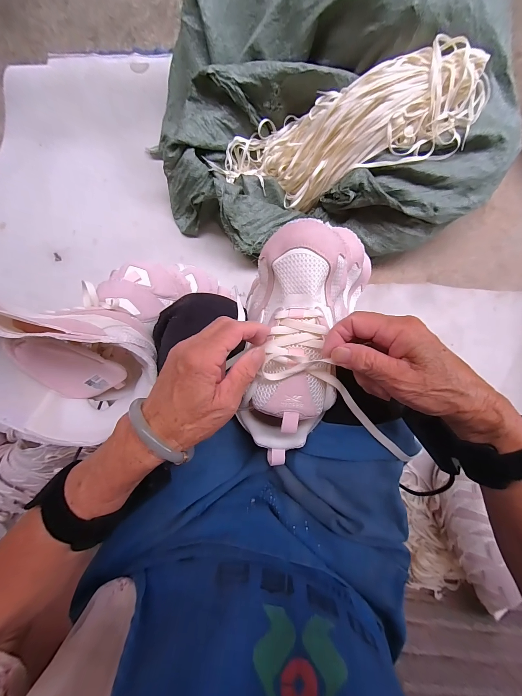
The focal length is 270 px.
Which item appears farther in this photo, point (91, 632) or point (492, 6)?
point (492, 6)

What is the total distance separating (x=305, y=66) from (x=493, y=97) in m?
0.39

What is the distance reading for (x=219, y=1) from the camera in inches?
22.02

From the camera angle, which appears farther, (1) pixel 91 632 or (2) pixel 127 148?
(2) pixel 127 148

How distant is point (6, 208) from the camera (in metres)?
0.72

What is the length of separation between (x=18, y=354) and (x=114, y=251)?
1.773 feet

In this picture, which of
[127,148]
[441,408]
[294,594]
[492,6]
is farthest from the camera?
[127,148]

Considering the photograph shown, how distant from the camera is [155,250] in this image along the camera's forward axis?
0.74 meters

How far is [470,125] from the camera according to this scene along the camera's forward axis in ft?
1.78

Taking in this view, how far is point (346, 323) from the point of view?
0.23 meters

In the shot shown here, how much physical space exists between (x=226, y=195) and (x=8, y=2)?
38.45 inches

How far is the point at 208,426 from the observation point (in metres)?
0.21

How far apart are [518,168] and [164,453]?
1181 millimetres

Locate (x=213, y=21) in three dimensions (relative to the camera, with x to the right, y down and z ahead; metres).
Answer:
(-0.099, -0.689, 0.575)

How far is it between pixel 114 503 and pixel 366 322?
24.2 centimetres

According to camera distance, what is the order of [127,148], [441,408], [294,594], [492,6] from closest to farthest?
[441,408], [294,594], [492,6], [127,148]

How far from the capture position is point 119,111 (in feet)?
2.40

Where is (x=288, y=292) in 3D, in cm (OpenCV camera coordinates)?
(2.6, -5.4, 26.7)

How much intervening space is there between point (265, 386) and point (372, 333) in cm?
11.1

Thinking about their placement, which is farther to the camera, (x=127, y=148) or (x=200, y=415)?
(x=127, y=148)

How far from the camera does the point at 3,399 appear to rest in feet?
0.99

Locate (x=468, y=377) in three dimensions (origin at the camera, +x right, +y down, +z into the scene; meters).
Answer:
(0.148, 0.021, 0.194)

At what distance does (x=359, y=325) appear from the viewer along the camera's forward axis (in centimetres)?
21.8
